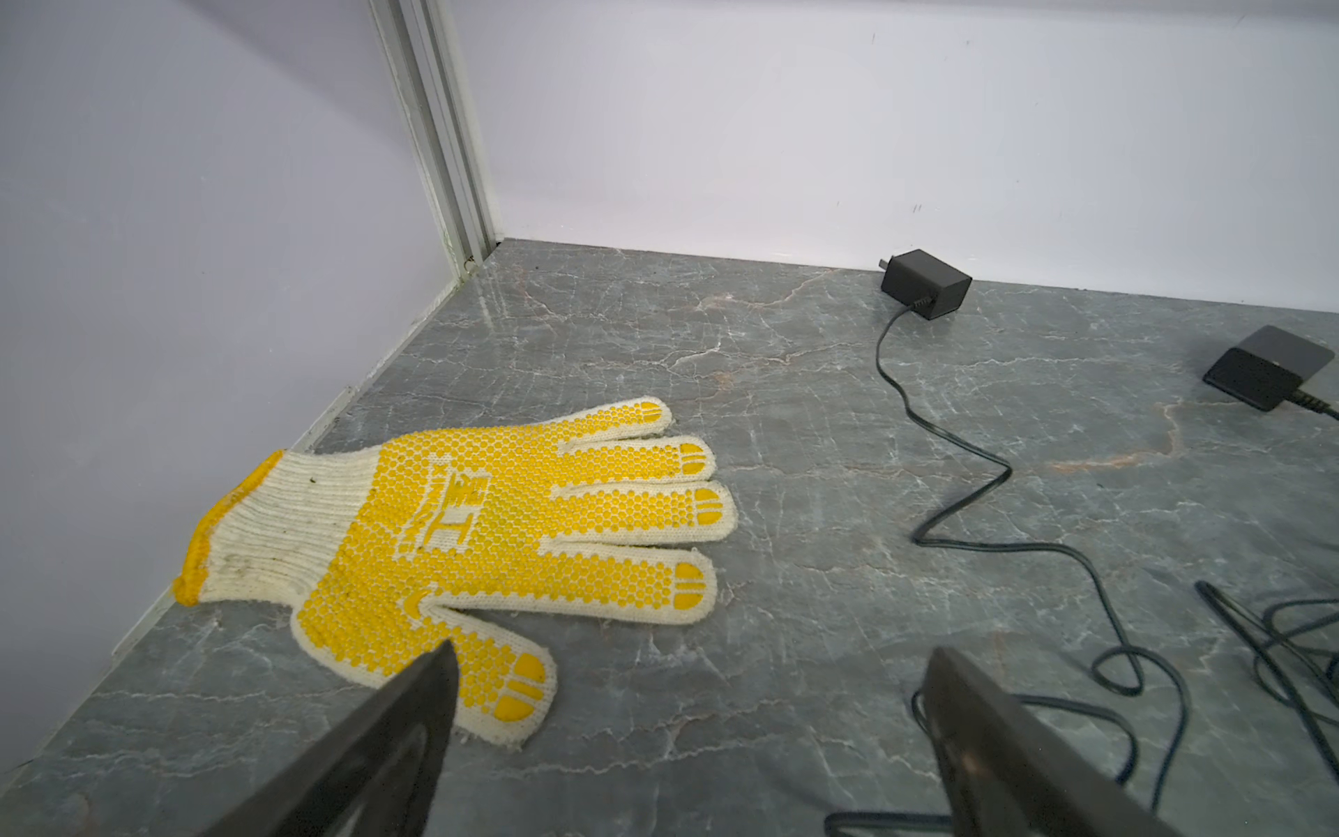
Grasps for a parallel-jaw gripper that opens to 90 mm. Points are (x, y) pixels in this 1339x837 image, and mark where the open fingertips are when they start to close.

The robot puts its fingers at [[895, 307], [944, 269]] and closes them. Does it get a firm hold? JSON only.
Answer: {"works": true}

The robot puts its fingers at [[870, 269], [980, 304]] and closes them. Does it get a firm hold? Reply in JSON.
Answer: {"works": true}

